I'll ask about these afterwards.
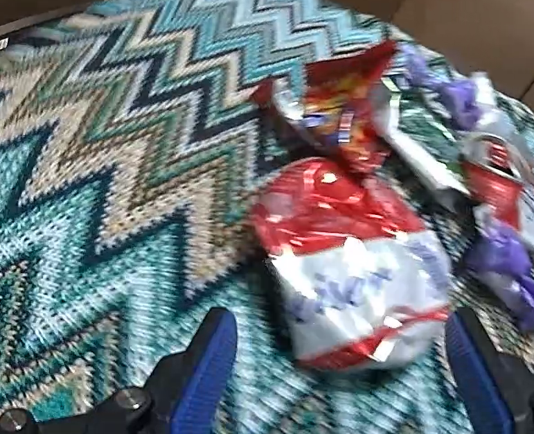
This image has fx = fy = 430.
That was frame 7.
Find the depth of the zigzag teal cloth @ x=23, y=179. Roughly 16.8 cm from the viewpoint.
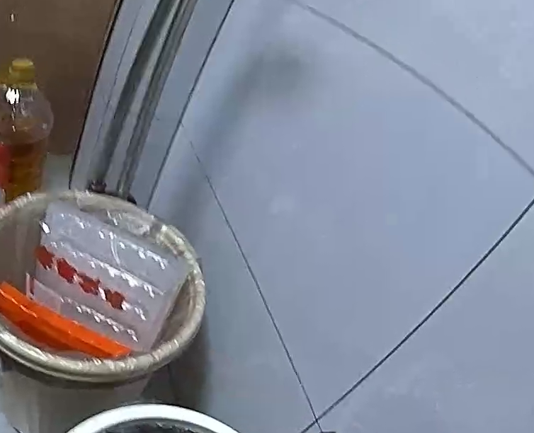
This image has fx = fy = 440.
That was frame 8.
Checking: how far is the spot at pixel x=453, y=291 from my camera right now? About 29.5 cm from the camera.
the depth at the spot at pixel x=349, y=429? Roughly 34.9 cm.
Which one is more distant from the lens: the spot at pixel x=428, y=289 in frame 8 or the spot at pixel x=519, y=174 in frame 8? the spot at pixel x=428, y=289 in frame 8
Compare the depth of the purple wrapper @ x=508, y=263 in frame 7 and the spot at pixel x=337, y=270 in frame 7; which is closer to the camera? The spot at pixel x=337, y=270 in frame 7 is in front.
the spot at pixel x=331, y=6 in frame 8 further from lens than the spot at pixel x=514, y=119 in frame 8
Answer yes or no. Yes.
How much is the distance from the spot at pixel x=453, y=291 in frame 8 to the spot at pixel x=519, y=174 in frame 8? approx 9.9 cm
